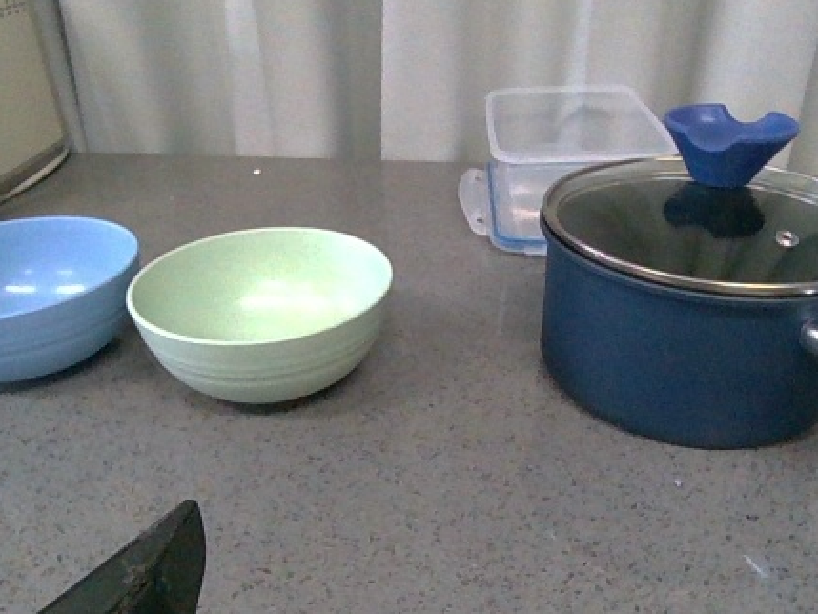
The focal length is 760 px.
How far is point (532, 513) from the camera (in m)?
0.323
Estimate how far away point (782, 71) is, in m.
0.678
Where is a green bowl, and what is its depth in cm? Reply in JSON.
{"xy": [262, 311], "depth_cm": 44.8}
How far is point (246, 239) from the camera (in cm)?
44.6
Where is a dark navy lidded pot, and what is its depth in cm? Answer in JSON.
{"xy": [717, 296], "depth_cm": 31.1}
